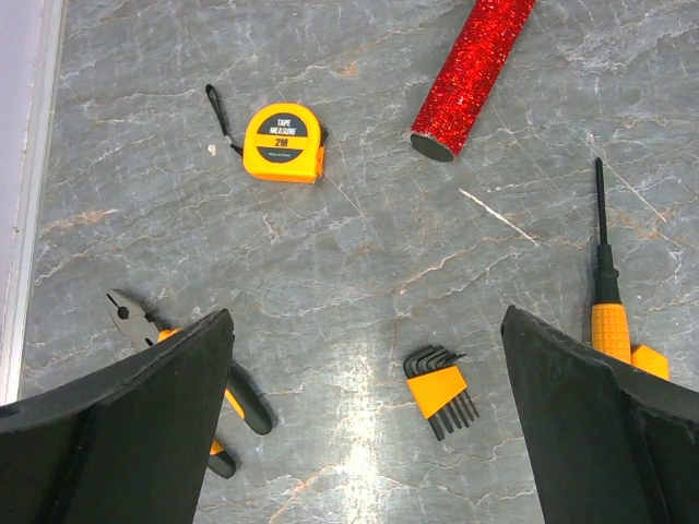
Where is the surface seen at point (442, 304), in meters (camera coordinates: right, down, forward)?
(0.067, 0.030, 0.335)

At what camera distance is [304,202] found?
1.201 feet

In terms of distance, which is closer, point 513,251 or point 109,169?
point 513,251

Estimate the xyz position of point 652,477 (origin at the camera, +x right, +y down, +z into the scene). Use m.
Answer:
(0.046, 0.033, 0.069)

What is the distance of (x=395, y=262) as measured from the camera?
1.134 feet

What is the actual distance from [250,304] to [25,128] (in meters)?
0.302

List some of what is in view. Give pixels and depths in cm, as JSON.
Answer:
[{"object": "red glittery cylinder", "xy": [472, 64], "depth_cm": 32.6}, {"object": "screwdriver", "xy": [604, 286], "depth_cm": 30.4}]

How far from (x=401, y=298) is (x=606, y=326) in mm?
137

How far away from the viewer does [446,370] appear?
1.056ft

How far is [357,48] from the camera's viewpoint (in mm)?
380

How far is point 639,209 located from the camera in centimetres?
32.1

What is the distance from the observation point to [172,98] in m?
0.402

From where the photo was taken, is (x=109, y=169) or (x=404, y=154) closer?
(x=404, y=154)

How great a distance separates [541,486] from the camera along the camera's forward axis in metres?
0.116

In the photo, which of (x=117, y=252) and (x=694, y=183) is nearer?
(x=694, y=183)

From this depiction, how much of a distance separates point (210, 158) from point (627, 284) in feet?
1.071

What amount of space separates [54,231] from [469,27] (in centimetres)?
36.5

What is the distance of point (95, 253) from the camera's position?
1.282 feet
